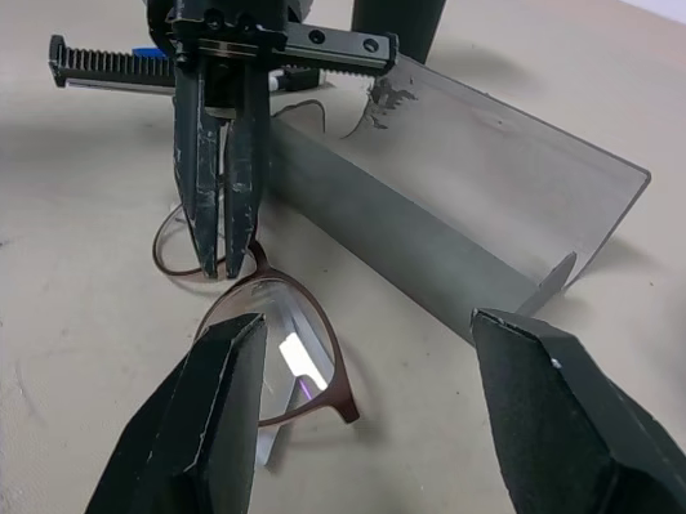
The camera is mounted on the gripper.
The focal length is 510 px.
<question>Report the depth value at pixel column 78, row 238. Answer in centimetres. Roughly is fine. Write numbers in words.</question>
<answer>twenty-one centimetres</answer>
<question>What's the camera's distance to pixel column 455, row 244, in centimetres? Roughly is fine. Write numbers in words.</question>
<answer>nineteen centimetres</answer>
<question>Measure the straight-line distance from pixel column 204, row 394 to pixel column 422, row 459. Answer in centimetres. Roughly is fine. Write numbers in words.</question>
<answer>eleven centimetres</answer>
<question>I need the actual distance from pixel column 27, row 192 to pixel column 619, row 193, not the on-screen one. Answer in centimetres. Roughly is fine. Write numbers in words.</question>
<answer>twenty-six centimetres</answer>
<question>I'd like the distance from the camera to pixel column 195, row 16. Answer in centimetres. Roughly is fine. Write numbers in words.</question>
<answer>sixteen centimetres</answer>
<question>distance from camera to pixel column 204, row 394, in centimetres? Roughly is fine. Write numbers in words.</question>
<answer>seven centimetres</answer>
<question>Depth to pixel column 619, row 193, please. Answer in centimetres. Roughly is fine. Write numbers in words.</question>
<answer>twenty-two centimetres</answer>
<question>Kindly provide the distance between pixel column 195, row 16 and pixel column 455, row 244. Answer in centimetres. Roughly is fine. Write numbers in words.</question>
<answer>twelve centimetres</answer>
